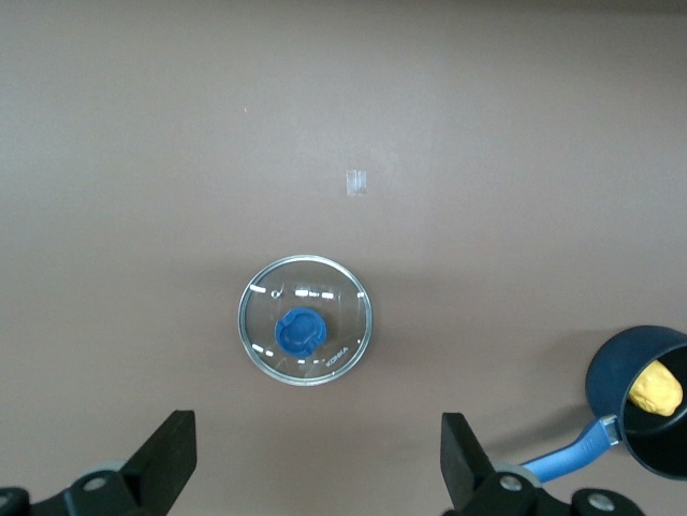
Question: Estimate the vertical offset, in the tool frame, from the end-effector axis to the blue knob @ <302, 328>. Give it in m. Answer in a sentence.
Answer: Move the gripper 0.04m down.

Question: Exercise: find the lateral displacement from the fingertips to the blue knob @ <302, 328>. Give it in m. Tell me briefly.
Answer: Should be 0.04m left.

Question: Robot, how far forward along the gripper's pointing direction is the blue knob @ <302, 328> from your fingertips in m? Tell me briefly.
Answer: About 0.33m.

